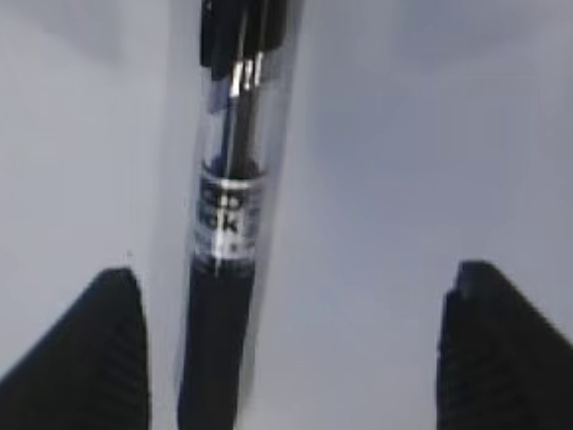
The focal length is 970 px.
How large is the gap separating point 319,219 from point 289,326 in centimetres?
2.4

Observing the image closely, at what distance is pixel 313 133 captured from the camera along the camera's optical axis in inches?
6.74

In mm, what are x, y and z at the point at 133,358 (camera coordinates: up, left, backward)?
(-16, 17, -111)

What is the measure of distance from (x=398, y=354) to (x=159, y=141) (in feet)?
0.203

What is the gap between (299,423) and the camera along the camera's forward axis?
0.202 meters

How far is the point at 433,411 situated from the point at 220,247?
5.7cm

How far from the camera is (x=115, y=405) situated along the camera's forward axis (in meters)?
0.104

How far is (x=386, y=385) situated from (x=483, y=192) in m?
0.046

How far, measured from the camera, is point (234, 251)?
17.2cm

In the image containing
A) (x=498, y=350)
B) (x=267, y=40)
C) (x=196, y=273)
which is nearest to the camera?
(x=498, y=350)

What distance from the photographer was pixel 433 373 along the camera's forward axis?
0.193 metres

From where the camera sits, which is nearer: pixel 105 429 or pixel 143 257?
pixel 105 429

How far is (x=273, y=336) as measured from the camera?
193 mm

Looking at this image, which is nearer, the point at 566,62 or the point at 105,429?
the point at 105,429

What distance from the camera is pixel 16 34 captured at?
0.169m

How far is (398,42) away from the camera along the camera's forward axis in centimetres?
16.1

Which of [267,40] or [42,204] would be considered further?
[42,204]

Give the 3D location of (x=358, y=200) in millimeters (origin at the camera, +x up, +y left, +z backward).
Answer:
(3, -13, -177)

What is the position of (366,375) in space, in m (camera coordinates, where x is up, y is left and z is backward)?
(-0.031, -0.016, -0.195)

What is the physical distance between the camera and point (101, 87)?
0.172 metres

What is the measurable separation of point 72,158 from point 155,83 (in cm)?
2.3

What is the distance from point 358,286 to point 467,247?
2.2 centimetres

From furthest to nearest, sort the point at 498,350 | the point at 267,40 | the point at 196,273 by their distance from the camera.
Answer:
the point at 196,273
the point at 267,40
the point at 498,350
